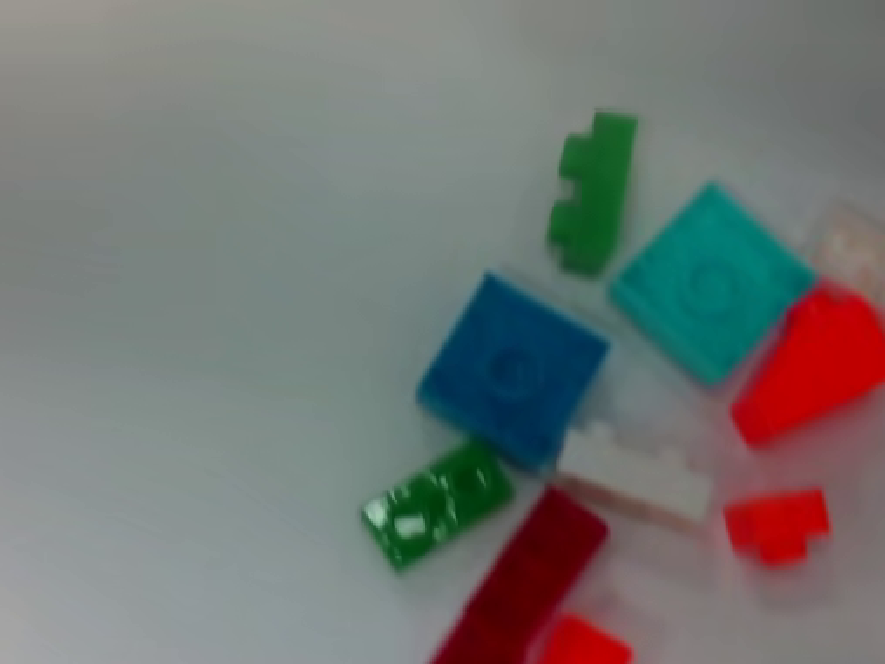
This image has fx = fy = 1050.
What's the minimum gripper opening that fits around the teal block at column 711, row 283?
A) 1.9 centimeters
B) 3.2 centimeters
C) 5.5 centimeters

B) 3.2 centimeters

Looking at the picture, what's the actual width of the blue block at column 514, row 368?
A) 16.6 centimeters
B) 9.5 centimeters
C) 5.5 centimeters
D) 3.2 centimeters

D) 3.2 centimeters

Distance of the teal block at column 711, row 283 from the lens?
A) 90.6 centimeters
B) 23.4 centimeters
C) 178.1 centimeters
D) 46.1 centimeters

B) 23.4 centimeters

